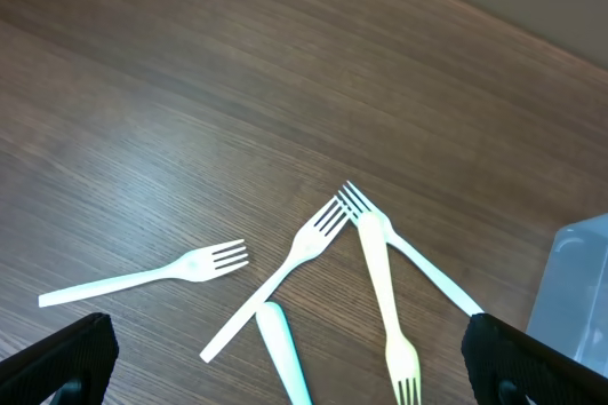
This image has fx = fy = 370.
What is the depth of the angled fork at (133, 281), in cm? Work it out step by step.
Physical size ~ 16.8 cm
Endpoints: (39, 305), (246, 253)
Size in pixels = sqrt((246 - 39)**2 + (305 - 253)**2) = 213 px
Depth = focal length * physical size / size in pixels = 370 * 16.8 / 213 = 29.2 cm
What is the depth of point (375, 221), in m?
0.329
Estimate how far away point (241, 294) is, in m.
0.308
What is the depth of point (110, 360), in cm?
9.3
